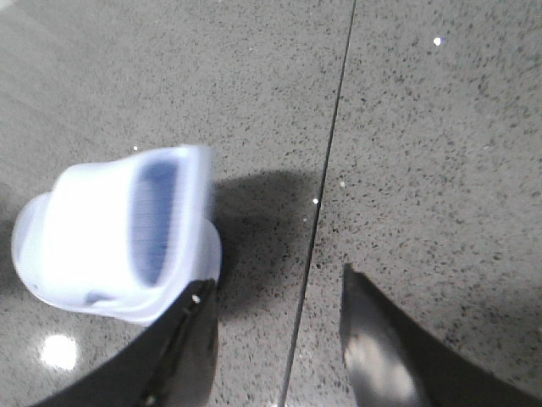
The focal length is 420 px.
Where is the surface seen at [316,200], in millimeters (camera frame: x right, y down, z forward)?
(32, 5, 277)

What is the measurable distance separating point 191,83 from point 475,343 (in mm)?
320

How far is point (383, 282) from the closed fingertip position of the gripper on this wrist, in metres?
0.133

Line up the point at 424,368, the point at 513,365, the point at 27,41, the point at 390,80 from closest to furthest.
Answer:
the point at 424,368, the point at 513,365, the point at 390,80, the point at 27,41

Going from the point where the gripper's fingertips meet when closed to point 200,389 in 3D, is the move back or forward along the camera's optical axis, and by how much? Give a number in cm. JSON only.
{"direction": "back", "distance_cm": 2.0}

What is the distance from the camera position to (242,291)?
10.93 inches

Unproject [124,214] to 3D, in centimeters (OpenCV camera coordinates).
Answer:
(-7.8, 1.1, 22.8)

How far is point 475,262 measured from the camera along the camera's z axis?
21.4cm

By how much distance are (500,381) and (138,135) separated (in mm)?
394

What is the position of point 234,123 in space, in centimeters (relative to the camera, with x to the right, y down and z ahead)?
(-2.9, -5.9, 35.0)

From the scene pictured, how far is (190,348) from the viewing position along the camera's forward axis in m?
0.088

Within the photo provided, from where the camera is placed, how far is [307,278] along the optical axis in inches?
10.17

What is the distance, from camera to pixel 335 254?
0.254 metres

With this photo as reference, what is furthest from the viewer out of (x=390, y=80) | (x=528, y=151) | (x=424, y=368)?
(x=390, y=80)

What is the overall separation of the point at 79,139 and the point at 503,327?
43.7cm

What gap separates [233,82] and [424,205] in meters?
0.208

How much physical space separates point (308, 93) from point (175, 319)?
25.8 cm

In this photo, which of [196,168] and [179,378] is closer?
[179,378]

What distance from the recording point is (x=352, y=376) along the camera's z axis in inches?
4.09

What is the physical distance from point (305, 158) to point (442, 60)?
108 millimetres

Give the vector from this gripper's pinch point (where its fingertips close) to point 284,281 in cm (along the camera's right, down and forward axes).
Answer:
(0.8, 2.3, 14.8)

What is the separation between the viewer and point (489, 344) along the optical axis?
19.7 centimetres

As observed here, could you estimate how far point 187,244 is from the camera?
0.676 feet

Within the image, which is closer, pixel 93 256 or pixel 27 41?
pixel 93 256

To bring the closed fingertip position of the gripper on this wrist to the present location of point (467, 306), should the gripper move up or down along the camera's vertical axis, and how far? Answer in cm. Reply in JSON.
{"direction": "down", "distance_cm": 2.4}

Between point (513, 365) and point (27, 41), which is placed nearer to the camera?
point (513, 365)

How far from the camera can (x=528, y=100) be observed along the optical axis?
9.18 inches
